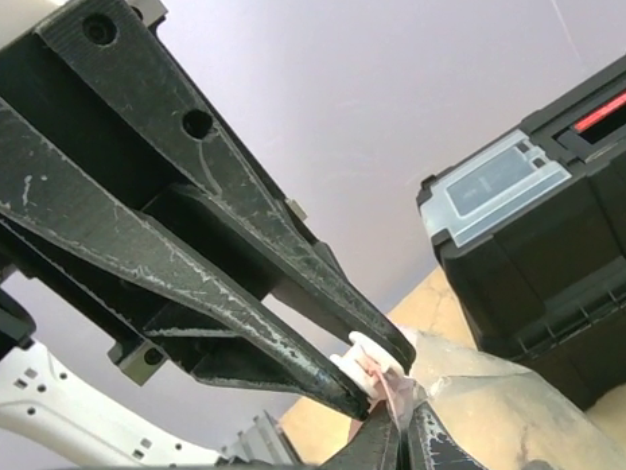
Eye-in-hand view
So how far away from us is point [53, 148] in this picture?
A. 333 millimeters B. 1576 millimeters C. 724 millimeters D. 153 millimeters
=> D. 153 millimeters
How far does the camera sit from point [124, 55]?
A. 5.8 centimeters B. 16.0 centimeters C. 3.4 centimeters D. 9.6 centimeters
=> B. 16.0 centimeters
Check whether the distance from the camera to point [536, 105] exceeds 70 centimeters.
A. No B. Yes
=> B. Yes
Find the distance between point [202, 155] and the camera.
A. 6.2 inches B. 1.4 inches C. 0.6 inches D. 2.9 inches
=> A. 6.2 inches
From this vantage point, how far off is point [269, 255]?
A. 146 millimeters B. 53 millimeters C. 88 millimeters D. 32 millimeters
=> A. 146 millimeters
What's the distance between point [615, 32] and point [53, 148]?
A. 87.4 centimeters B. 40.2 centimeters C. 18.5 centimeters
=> A. 87.4 centimeters
